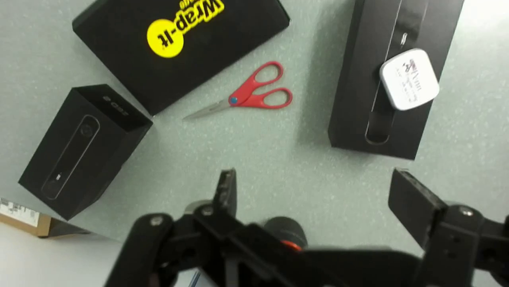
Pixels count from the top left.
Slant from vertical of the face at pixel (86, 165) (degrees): 88 deg
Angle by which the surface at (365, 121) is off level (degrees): 4 deg
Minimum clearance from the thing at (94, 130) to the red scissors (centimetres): 5.6 cm
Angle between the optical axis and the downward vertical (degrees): 19 deg
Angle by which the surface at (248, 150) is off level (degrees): 0 deg
